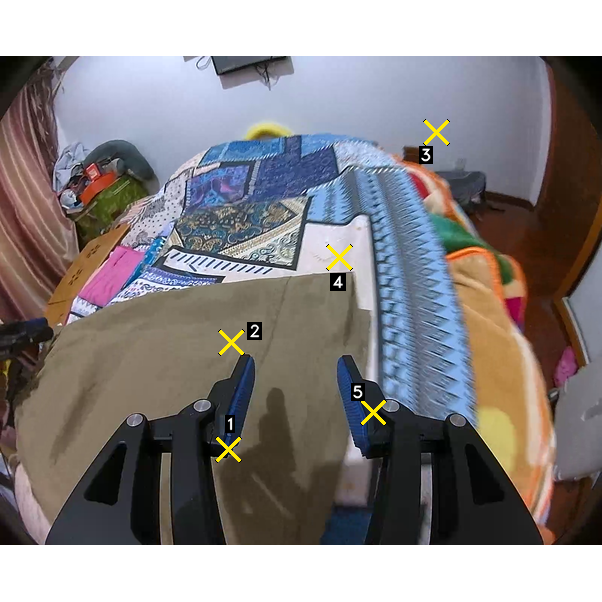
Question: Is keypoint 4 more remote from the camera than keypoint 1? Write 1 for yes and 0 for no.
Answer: 1

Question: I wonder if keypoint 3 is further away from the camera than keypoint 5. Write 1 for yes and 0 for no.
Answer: 1

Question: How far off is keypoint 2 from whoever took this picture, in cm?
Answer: About 17.7 cm.

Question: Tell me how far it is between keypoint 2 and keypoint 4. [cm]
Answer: About 15.3 cm.

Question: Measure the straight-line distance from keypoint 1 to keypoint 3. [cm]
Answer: About 165.3 cm.

